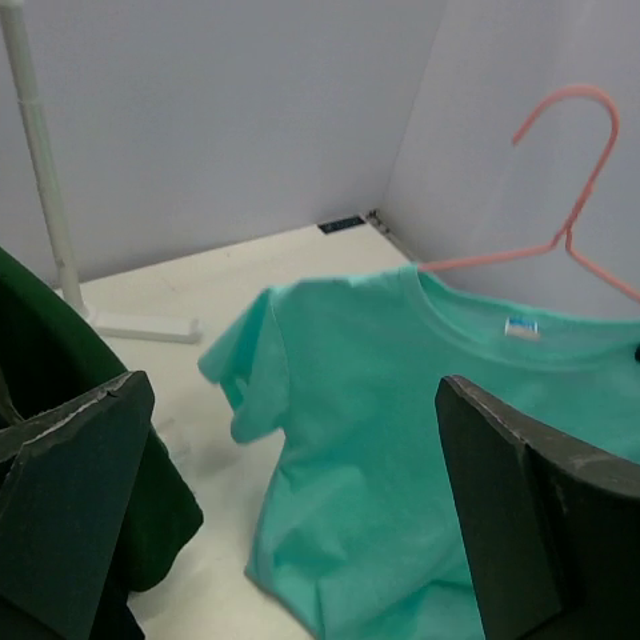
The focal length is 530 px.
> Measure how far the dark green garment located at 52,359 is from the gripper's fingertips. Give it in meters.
0.257 meters
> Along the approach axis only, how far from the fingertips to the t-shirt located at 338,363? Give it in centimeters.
19.8 centimeters
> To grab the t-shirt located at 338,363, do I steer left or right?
right
